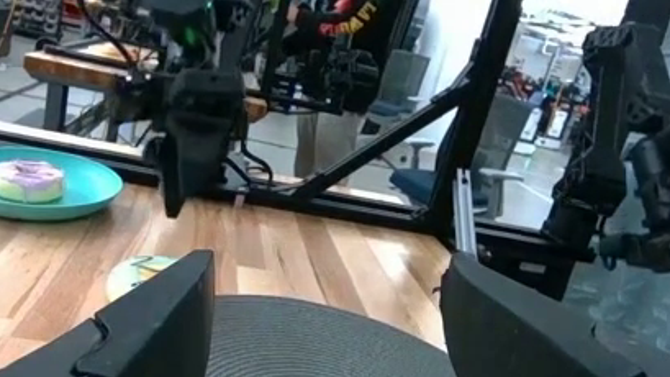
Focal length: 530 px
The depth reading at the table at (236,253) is 59 cm.
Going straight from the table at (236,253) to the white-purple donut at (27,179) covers 24 cm.
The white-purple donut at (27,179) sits 54 cm from the camera.
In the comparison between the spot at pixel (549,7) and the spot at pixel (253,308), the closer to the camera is the spot at pixel (253,308).
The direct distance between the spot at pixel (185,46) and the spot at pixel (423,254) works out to 42 cm.
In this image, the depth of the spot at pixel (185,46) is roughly 52 cm.
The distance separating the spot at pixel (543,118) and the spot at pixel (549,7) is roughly 75 cm.
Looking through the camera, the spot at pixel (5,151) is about 63 cm away.
